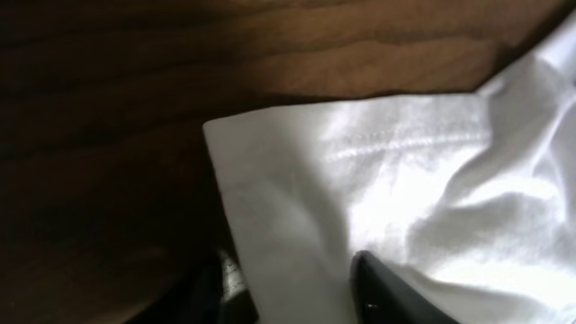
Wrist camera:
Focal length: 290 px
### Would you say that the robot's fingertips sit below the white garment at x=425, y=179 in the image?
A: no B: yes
B

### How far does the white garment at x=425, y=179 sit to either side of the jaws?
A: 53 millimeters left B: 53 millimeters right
B

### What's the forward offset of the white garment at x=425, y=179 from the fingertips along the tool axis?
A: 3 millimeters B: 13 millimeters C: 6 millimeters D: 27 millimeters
D

